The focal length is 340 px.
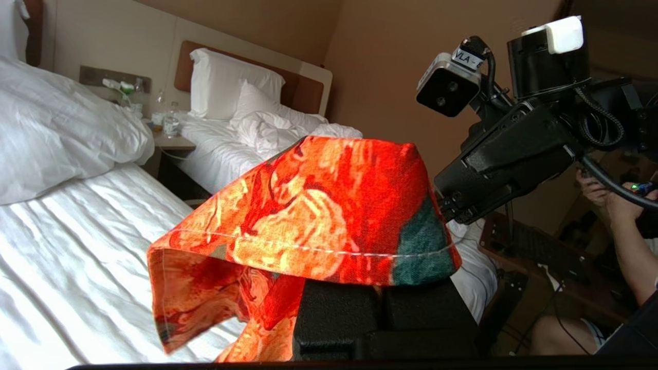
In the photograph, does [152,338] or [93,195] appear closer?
[152,338]

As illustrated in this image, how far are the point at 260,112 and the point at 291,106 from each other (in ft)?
3.371

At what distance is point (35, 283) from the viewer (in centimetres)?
59.8

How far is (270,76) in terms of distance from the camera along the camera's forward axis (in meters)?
2.413

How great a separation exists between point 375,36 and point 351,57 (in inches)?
10.52

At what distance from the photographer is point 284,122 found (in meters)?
1.935

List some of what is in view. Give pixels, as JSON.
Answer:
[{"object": "collar", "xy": [313, 210]}]

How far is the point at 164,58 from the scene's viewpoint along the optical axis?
1.879 m

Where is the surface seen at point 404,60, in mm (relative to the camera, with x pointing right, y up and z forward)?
(619, 1033, 2667)

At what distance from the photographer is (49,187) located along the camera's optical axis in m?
0.844

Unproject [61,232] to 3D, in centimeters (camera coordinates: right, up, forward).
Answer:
(-59.5, -9.6, 74.1)

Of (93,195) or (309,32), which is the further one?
(309,32)

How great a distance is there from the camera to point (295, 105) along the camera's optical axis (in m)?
2.883

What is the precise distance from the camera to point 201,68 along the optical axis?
1958mm

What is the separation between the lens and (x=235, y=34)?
2.197 meters

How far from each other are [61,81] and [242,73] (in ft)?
4.326

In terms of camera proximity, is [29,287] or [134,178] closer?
[29,287]

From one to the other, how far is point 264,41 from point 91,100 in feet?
5.361
